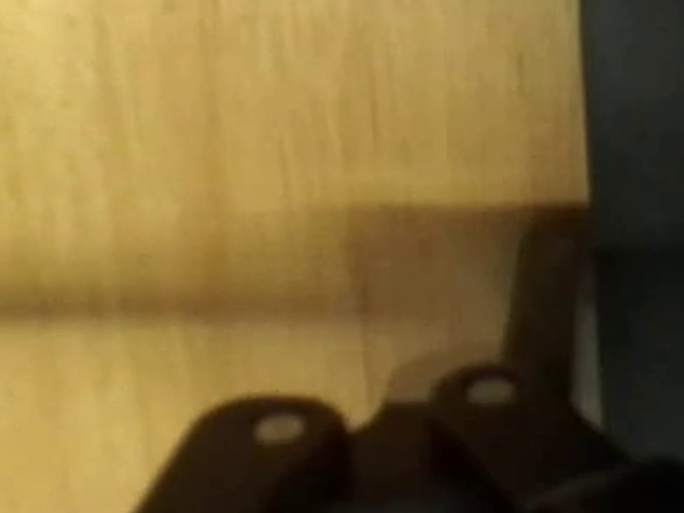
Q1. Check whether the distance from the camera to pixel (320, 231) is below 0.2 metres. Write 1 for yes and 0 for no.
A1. 1

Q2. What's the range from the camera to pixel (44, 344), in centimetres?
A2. 18.4

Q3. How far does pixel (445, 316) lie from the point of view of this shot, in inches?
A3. 6.7

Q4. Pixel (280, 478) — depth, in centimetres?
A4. 11.0

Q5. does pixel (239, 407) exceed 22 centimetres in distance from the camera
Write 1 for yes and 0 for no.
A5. 0

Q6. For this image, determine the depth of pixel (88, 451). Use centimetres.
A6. 19.0

